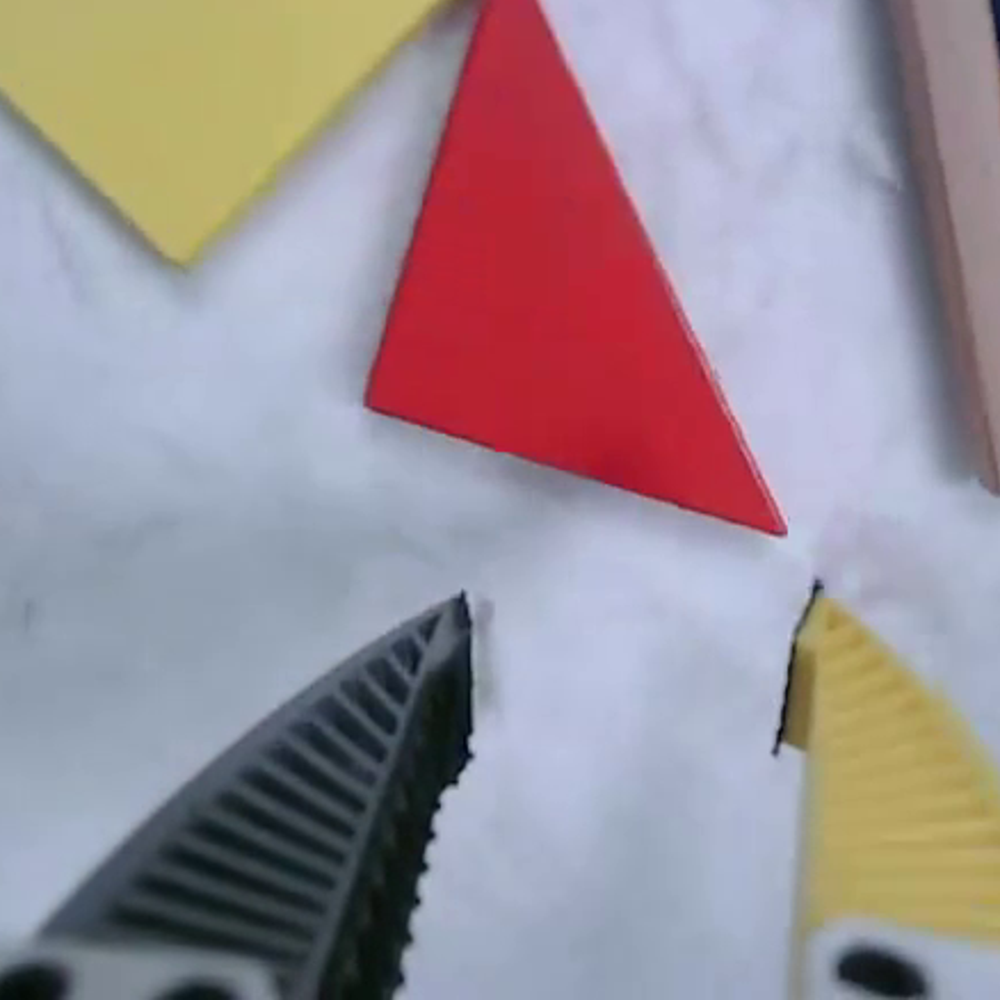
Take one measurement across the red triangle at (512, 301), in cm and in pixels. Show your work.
Physical size ≈ 4.4 cm
Endpoints: (375, 366), (648, 238)
Apparent size = √((648 - 375)² + (366 - 238)²) = 302 px
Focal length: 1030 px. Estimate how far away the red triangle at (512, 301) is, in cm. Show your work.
Distance = focal length × physical size / apparent size = 1030 × 4.4 / 302 = 15.0 cm
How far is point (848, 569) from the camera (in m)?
0.17
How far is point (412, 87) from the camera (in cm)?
15.4
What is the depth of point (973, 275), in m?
0.16
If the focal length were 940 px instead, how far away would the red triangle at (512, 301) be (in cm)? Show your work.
Distance = focal length × physical size / apparent size = 940 × 4.4 / 302 = 13.7 cm
